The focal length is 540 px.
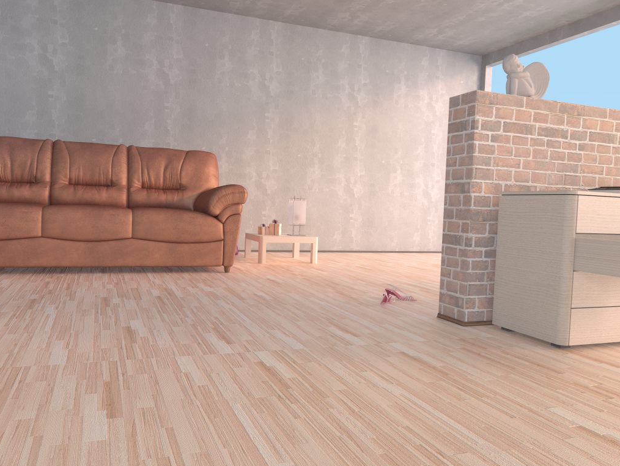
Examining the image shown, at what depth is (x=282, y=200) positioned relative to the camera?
19.5 ft

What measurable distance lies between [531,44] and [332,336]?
5.16m

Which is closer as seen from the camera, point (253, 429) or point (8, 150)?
point (253, 429)

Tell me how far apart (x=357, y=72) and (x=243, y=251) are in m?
2.42

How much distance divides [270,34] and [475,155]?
3.97m

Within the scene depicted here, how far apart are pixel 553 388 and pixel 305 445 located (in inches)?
34.0

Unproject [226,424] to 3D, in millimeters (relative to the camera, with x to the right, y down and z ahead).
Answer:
(-194, 445, 1261)

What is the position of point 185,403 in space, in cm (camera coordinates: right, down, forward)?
(-32, 43, 138)

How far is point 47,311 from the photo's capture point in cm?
242

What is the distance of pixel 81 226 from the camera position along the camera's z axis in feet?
11.8

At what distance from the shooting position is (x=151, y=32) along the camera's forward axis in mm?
5349

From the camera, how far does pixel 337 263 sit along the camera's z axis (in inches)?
198

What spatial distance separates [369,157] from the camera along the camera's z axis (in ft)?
20.7

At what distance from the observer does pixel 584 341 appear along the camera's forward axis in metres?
2.11

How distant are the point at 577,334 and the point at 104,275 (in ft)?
9.30

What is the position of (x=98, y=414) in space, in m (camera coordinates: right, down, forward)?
(-0.50, 0.43, 1.29)

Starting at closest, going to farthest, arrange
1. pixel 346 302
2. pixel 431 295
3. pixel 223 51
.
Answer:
pixel 346 302 < pixel 431 295 < pixel 223 51

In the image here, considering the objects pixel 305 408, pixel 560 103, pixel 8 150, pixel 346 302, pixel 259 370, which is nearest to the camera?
pixel 305 408

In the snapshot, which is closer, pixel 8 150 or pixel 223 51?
pixel 8 150

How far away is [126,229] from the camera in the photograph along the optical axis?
3707 millimetres

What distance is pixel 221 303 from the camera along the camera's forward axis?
109 inches

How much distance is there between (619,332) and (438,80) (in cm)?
495

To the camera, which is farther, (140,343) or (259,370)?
(140,343)
